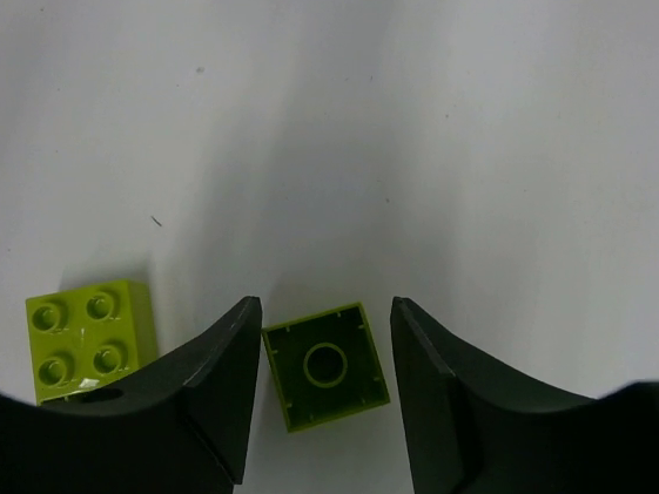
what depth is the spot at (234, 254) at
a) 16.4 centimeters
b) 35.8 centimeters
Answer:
a) 16.4 centimeters
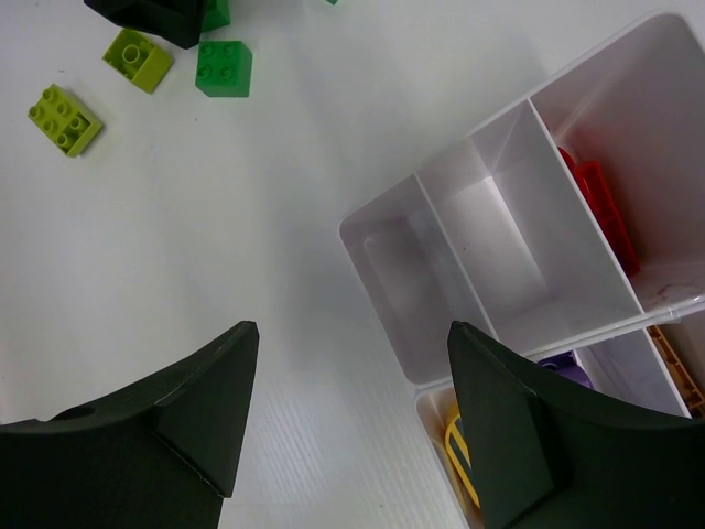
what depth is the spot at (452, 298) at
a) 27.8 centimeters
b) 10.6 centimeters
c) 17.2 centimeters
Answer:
a) 27.8 centimeters
